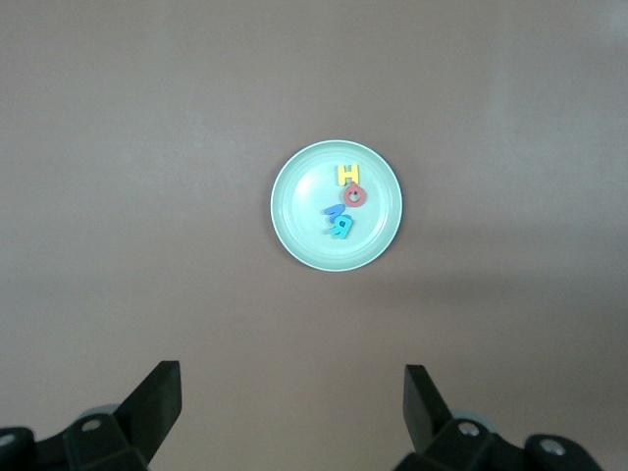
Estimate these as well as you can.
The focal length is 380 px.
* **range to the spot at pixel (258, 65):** 22.8in
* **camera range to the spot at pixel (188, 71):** 22.9in
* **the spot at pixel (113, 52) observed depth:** 22.9in
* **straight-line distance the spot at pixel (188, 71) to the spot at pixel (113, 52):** 4.7in
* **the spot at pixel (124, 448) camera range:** 4.0in
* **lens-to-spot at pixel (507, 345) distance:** 24.6in
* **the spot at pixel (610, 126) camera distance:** 22.8in
